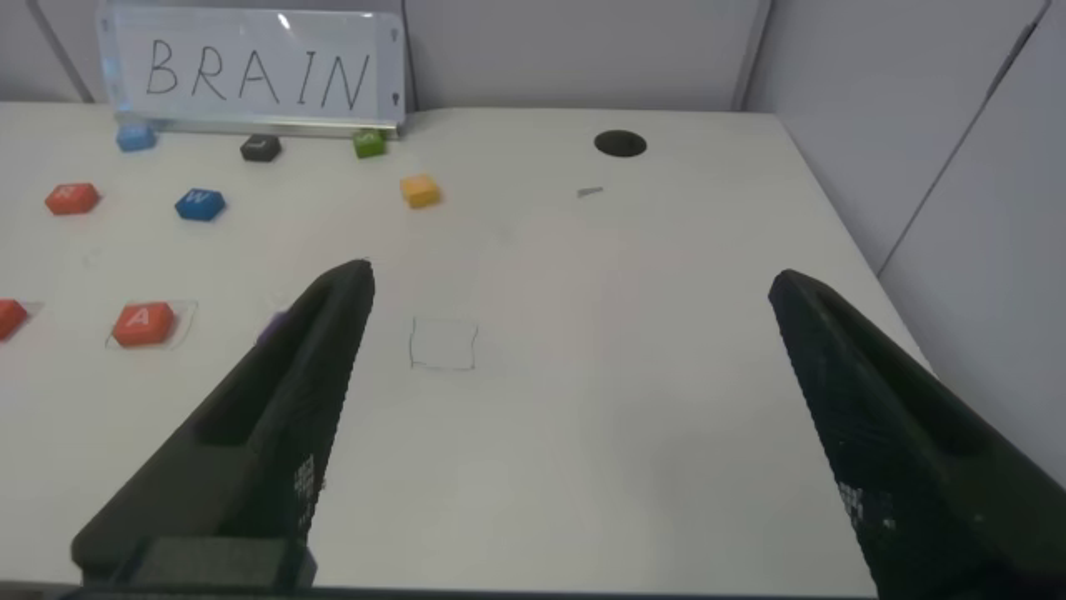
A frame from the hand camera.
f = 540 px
Jaw opening for the empty drawn square located at x=443, y=340?
48 mm
